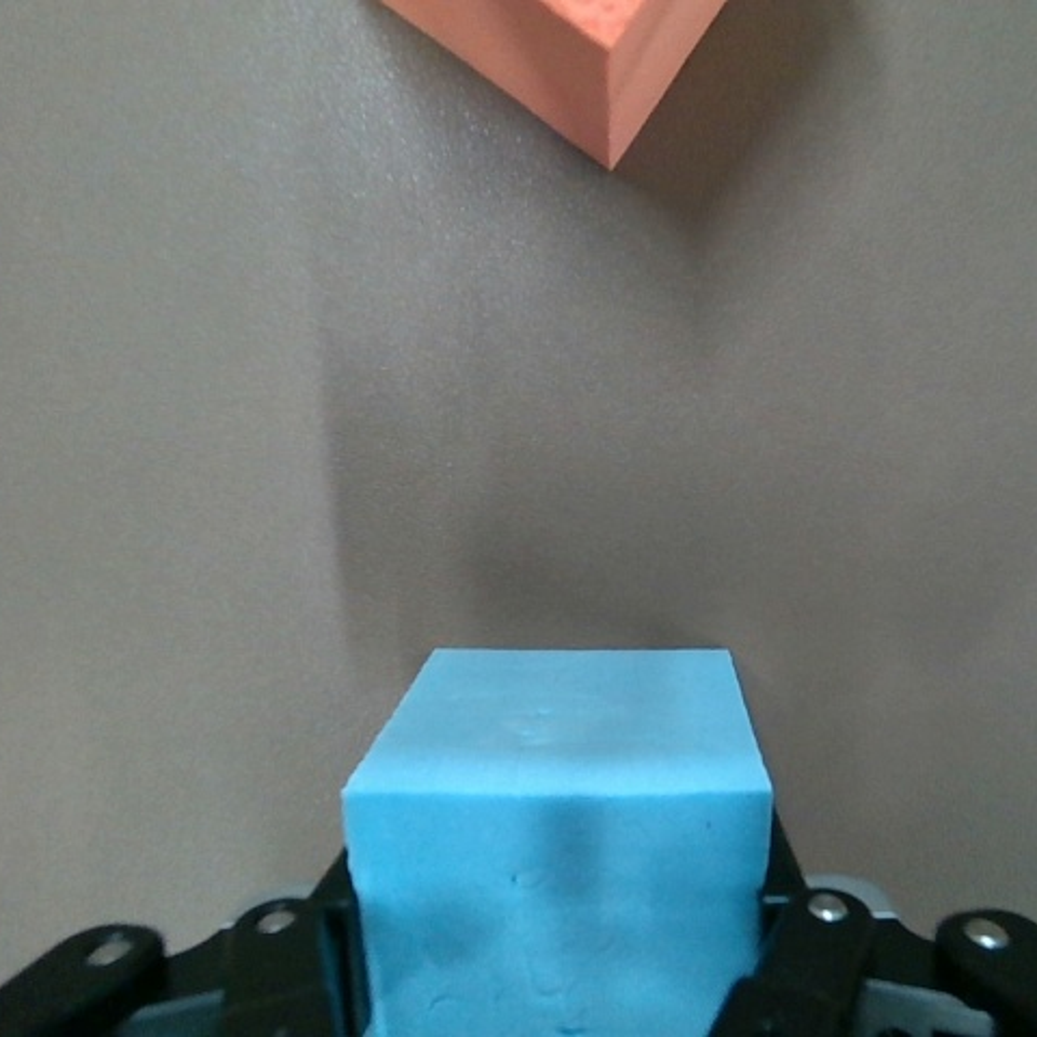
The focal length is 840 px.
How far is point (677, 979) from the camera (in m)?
0.120
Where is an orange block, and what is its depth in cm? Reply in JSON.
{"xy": [588, 65], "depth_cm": 10.6}
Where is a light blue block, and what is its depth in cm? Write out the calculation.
Position in the image: (560, 811)
Opposite edges: (348, 843), (768, 843)
Span in the image = 768 − 348 = 420 px
True span ≈ 5.8 cm
Distance from the camera = focal length × true span ÷ span in the image = 840 × 5.8 ÷ 420 = 11.6 cm
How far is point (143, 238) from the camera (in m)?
0.157
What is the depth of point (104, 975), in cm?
9.9
